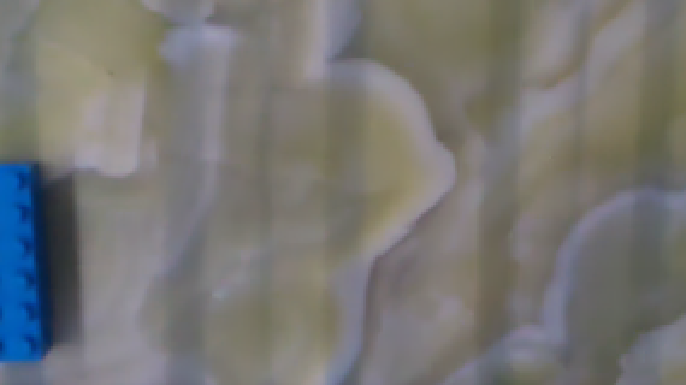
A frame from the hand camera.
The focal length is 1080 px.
Depth reading at the blue brick at (6,261)?
Answer:
Roughly 26.5 cm.
How far is point (6,294) from where the picture was taken?
Answer:
Roughly 26.7 cm.
Where along the depth axis is point (280,309), counting from the camera?
Answer:
Roughly 27.8 cm.
Give the depth of point (672,326) relative to the camera.
Answer:
Roughly 27.9 cm.
Give the depth of point (456,114) relative to the camera.
Answer:
Roughly 27.3 cm.
